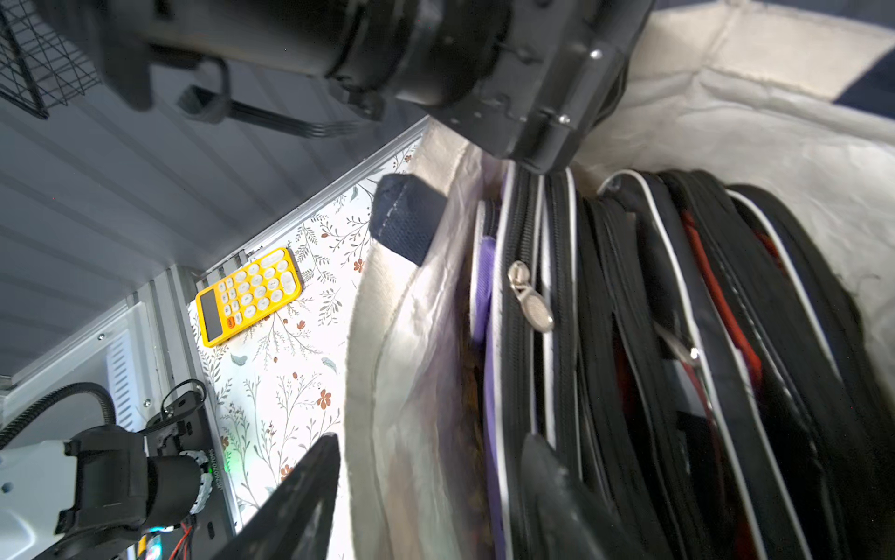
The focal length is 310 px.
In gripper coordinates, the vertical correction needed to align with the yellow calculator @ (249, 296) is 12.6 cm down.
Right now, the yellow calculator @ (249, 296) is 41.5 cm from the gripper tips.
